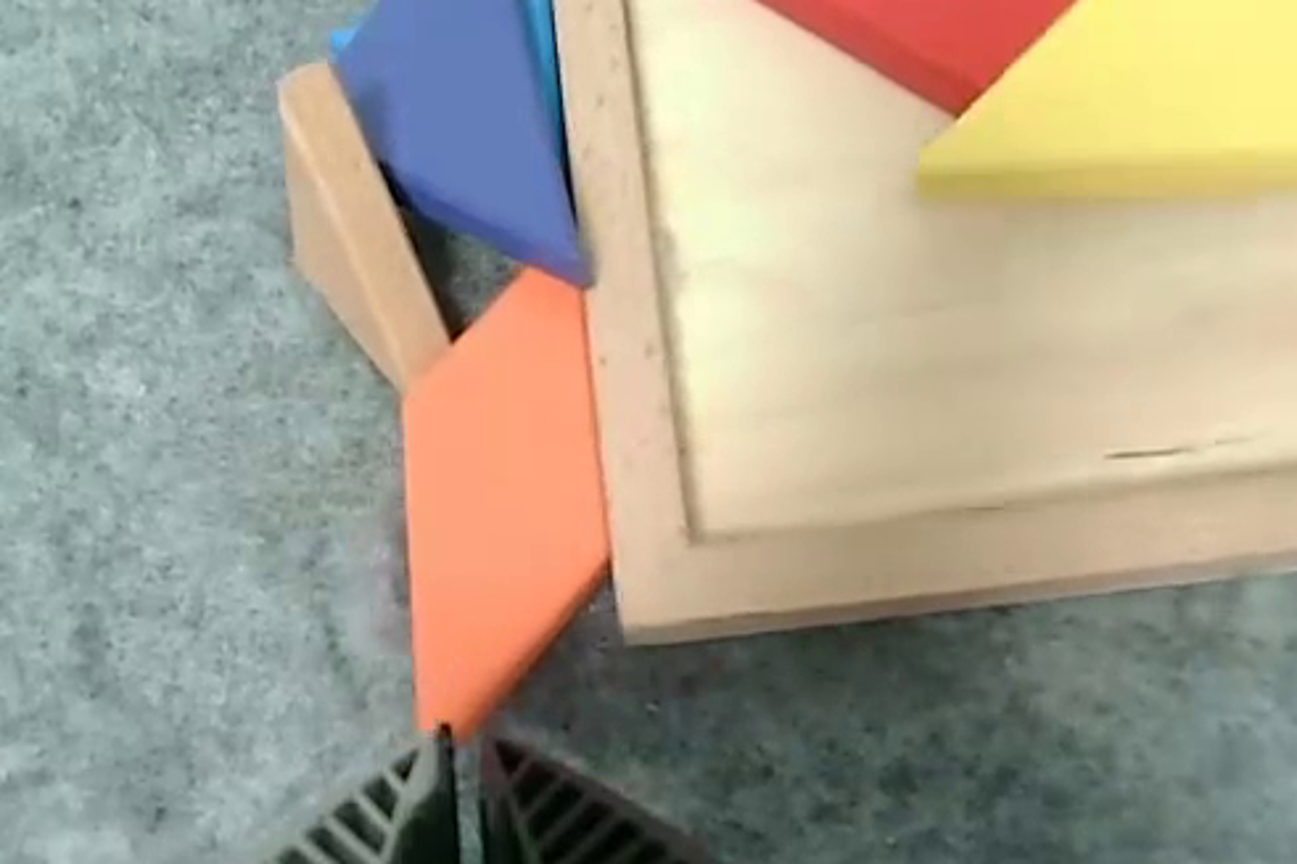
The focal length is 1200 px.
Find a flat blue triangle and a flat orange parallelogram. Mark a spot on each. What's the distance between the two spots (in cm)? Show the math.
Flat blue triangle: pixel (458, 107), depth ≈ 15.0 cm
Flat orange parallelogram: pixel (503, 505), depth ≈ 13.9 cm
Offset in the image plane ≈ 5.1 cm
Depth offset = 15.0 - 13.9 = 1.1 cm
Total distance = √(offset in the image plane² + depth offset²) = √(5.1² + 1.1²) = 5.2 cm
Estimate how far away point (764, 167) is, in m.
0.151
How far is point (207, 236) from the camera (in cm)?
16.5
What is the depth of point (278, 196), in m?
0.166
